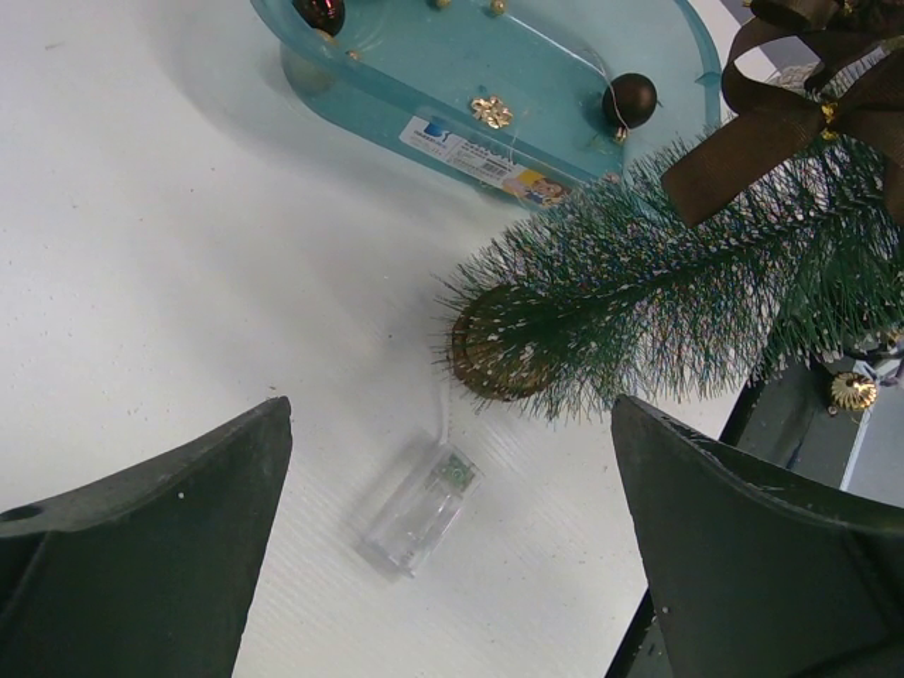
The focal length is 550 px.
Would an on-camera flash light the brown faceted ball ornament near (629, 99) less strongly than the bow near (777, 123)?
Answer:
yes
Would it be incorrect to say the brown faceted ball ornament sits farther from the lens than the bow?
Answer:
no
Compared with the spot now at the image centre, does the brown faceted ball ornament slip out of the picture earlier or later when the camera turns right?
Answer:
later
